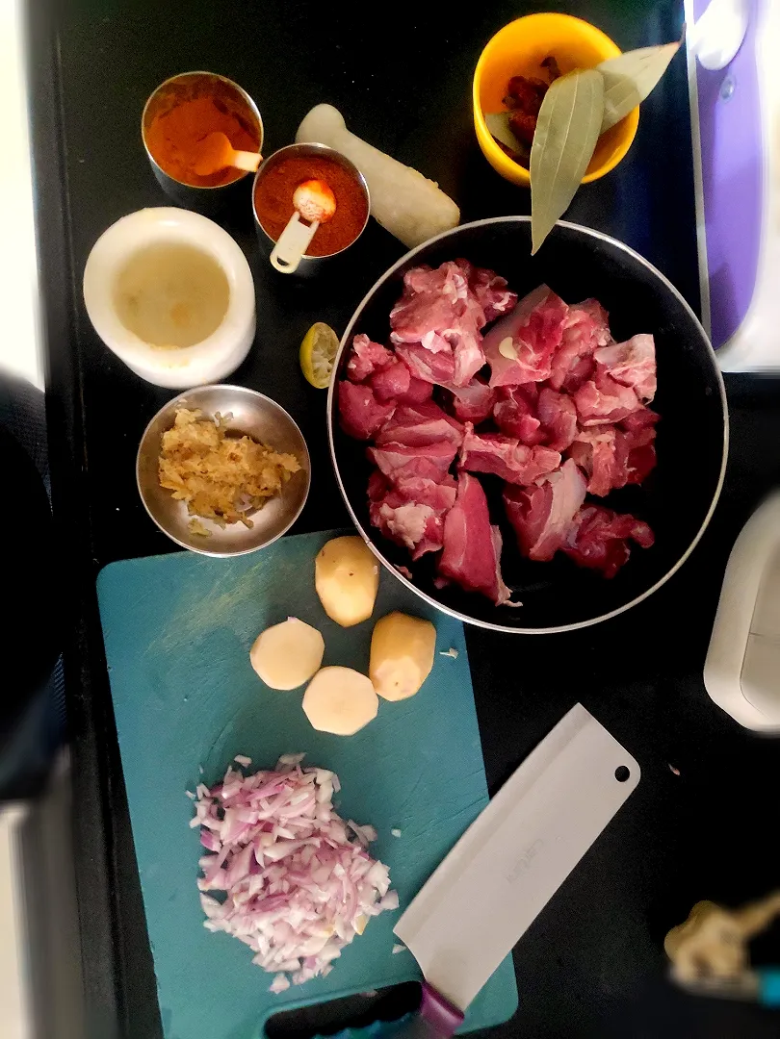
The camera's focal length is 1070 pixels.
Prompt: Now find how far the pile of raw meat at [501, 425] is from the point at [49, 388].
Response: The distance is about 0.288 m.

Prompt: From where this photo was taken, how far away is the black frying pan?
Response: Roughly 0.689 m from the viewpoint.

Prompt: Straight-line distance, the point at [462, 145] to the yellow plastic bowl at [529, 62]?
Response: Roughly 0.071 m.

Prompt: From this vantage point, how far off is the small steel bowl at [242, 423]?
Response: It's roughly 0.673 m from the lens.

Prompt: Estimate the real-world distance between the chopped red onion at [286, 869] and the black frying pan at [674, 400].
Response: It's about 0.388 m.

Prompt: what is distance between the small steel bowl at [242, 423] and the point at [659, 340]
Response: Approximately 0.271 m.

